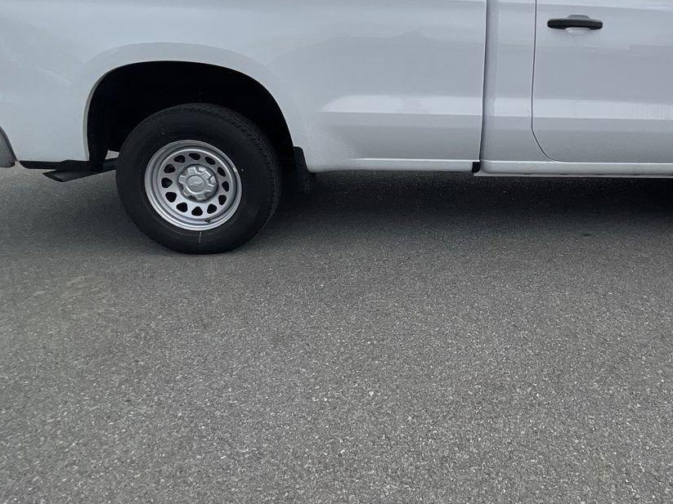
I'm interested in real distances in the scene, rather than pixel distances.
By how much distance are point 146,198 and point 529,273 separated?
7.27 ft

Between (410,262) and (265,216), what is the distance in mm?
896

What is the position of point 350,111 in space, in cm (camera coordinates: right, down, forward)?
(9, -80, 346)

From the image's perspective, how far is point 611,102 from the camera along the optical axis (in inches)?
129

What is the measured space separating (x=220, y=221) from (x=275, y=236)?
42 cm

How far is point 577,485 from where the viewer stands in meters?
1.93

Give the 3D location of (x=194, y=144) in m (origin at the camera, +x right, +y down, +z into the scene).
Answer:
(-0.78, -0.63, 3.68)

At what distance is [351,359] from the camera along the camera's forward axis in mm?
2712

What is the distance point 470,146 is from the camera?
11.5ft

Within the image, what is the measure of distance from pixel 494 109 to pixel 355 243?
1.21 meters

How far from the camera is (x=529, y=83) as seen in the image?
329 centimetres

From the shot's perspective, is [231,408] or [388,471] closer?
[388,471]

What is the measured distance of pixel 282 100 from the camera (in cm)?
346

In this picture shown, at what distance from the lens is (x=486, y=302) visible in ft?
10.1

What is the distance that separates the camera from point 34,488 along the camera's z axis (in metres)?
2.17

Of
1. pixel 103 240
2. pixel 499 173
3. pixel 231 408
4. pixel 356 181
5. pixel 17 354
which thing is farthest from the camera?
pixel 356 181

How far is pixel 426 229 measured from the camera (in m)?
4.10

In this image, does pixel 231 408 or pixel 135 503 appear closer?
pixel 135 503

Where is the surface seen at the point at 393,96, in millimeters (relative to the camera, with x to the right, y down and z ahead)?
(326, -877, 3411)

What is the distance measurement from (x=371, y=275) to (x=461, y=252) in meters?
0.61

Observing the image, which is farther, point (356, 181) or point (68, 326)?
point (356, 181)

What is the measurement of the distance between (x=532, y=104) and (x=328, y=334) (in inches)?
66.7

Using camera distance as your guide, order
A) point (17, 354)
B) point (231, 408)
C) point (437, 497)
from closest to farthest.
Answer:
1. point (437, 497)
2. point (231, 408)
3. point (17, 354)
